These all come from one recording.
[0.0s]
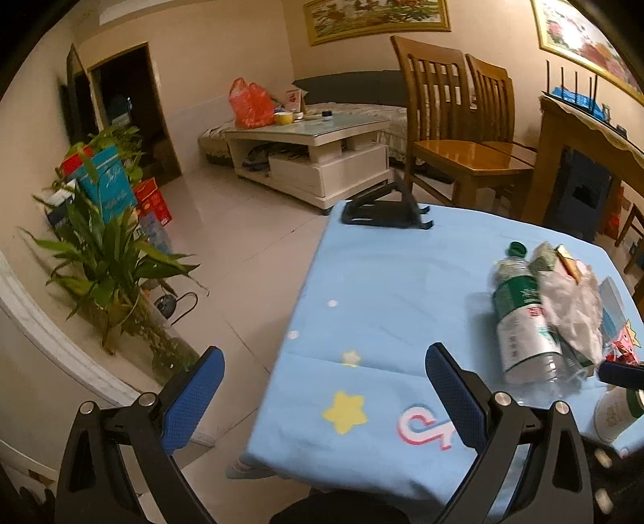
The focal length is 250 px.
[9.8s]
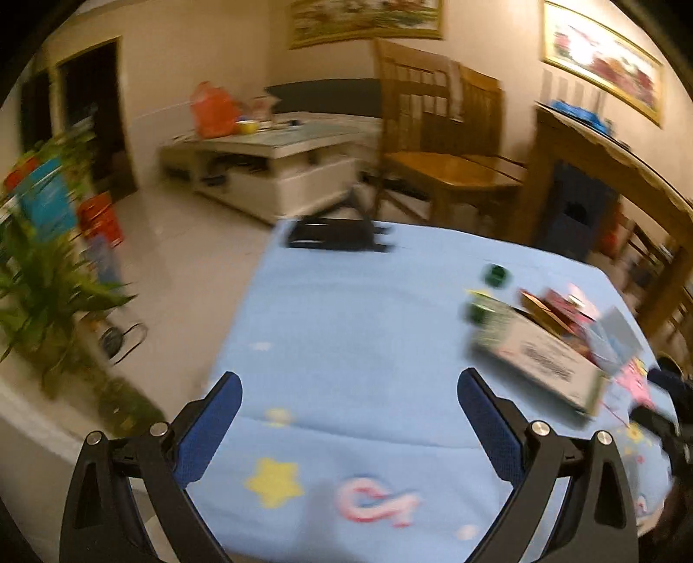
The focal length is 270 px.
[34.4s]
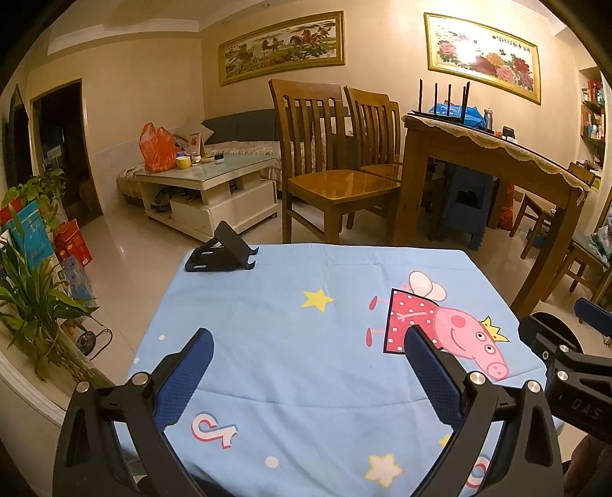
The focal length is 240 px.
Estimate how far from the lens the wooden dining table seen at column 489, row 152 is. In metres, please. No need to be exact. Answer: 0.57 m
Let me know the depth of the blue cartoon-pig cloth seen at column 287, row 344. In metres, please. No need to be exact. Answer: 0.29 m
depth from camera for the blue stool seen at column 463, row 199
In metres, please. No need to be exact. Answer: 1.26 m
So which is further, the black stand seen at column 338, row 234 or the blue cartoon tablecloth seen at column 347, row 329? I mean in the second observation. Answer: the black stand
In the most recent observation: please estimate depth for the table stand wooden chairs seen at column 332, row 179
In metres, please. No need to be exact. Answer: 1.02 m
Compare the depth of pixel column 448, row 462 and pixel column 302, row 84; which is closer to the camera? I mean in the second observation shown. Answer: pixel column 448, row 462
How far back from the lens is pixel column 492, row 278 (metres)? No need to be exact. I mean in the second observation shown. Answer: 0.31 m
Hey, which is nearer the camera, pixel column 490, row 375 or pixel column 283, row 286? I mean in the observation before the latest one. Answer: pixel column 490, row 375
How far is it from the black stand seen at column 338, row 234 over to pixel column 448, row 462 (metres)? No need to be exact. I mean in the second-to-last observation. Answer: 0.30 m
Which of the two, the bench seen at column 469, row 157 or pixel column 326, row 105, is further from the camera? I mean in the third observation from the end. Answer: pixel column 326, row 105
